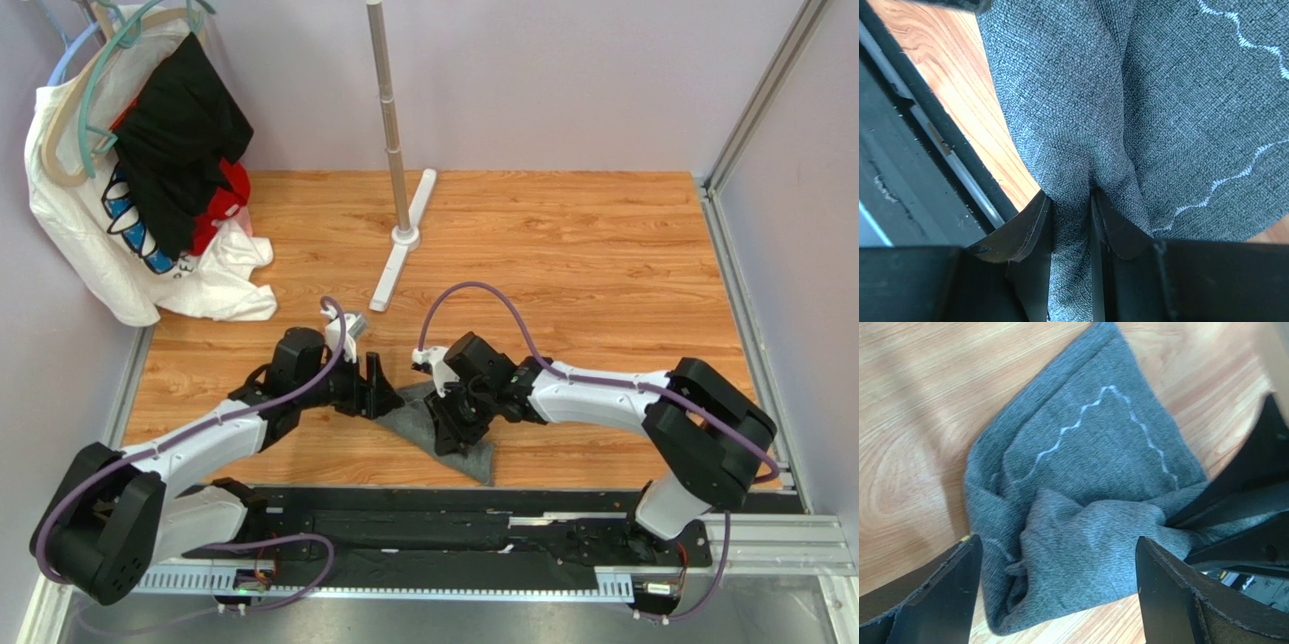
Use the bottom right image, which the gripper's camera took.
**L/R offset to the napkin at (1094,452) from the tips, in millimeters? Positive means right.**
20

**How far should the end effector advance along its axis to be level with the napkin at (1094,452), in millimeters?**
84

